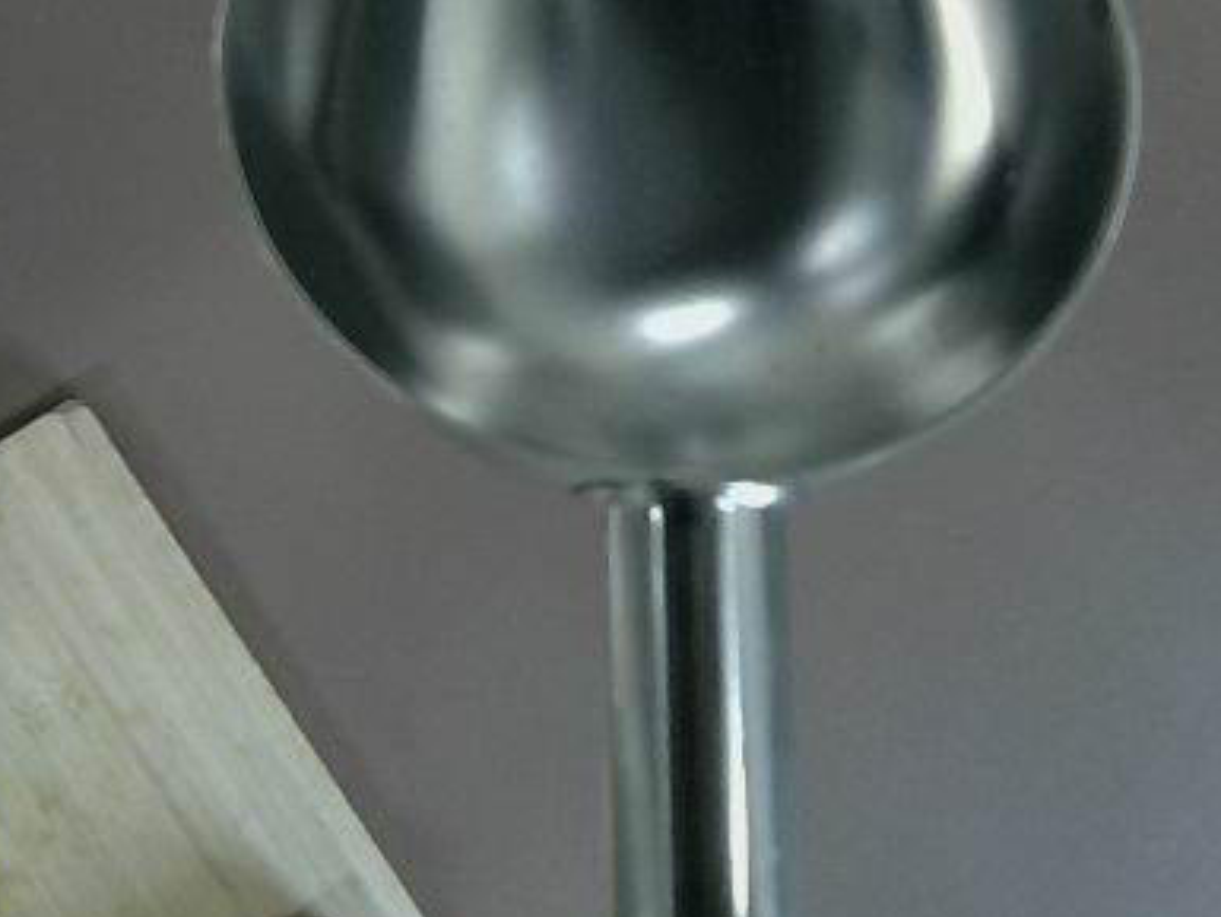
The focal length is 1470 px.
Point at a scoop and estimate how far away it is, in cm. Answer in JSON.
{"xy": [677, 46], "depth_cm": 12.8}
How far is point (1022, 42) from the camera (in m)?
0.14
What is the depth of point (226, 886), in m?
0.43
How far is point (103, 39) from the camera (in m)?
0.42
